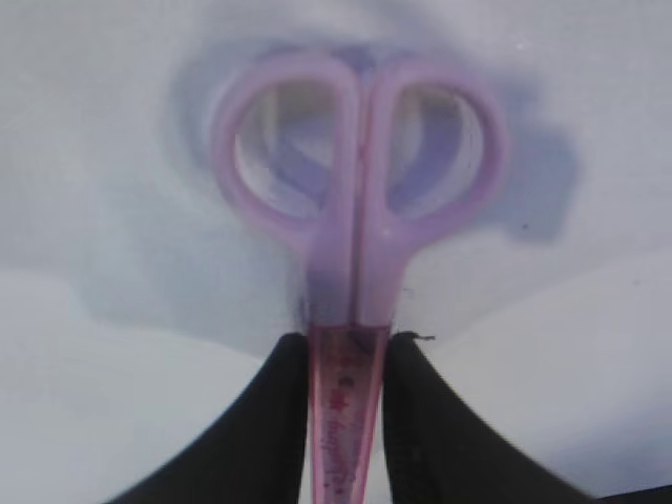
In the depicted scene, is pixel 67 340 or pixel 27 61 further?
pixel 67 340

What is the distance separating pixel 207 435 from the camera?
7.9 cm

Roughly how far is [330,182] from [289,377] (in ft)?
0.125

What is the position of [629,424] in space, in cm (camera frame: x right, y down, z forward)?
(8.5, 5.5, 15.1)

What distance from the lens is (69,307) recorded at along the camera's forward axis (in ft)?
0.402

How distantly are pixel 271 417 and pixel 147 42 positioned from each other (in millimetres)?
67

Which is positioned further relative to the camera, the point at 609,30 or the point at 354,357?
the point at 354,357

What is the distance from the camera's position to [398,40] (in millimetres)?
90

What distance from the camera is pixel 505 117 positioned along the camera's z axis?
3.89 inches

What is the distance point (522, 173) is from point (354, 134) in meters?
0.036

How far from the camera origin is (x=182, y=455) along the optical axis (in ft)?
0.240

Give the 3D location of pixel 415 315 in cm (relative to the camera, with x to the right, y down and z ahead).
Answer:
(1.9, 2.0, 12.6)

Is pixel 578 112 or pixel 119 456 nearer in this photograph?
pixel 578 112

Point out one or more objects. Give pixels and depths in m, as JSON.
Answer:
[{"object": "pink scissors", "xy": [352, 219], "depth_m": 0.105}]

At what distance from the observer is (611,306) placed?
12.6cm

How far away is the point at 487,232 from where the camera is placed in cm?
11.3

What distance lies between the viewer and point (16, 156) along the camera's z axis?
10.2cm
